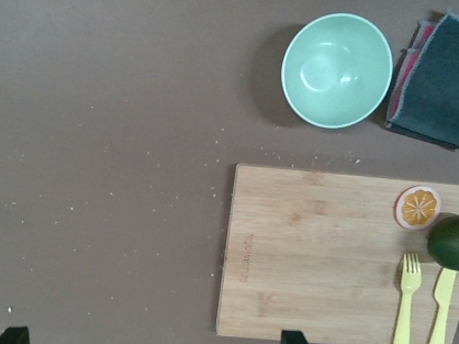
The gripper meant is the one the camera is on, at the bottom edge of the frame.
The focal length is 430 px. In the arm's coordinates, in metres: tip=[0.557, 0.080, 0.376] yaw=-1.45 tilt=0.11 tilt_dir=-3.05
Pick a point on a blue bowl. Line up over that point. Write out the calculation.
Blue bowl: pixel (336, 65)
Where the gripper would land: (176, 166)
Error right in the image ≈ 0.187 m
Error up in the image ≈ 0.119 m
Image right, in the arm's axes = (cos(yaw), sin(yaw)) = (cos(-1.45), sin(-1.45)) = (0.121, -0.993)
Image up, in the arm's axes = (-sin(yaw), cos(yaw)) = (0.993, 0.121)
Move = error right × image right + error up × image up = 0.187 × (0.121, -0.993) + 0.119 × (0.993, 0.121) = (0.141, -0.171) m
Target = tip + move = (0.557, 0.080) + (0.141, -0.171) = (0.698, -0.091) m
Length of the move = √(0.141² + (-0.171)²) = 0.222 m
Lined up before moving (within 0.02 m)? 0.222 ≥ 0.02, so no
